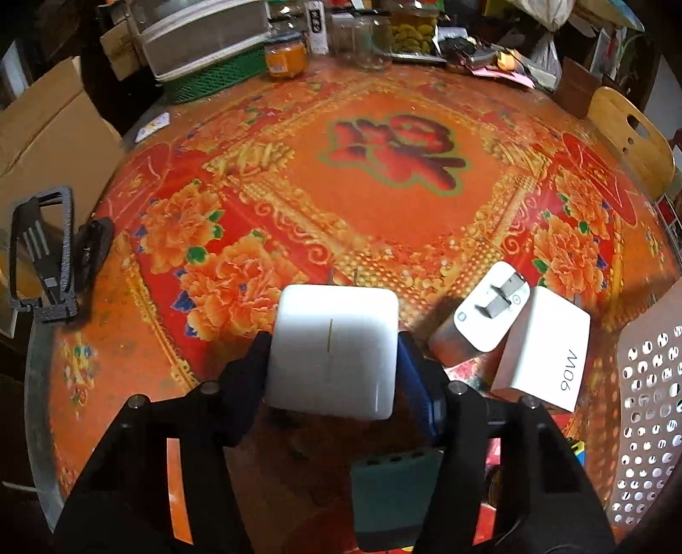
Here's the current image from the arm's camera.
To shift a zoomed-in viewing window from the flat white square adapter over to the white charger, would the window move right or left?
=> right
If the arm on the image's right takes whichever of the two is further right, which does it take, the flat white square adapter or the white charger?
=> the white charger
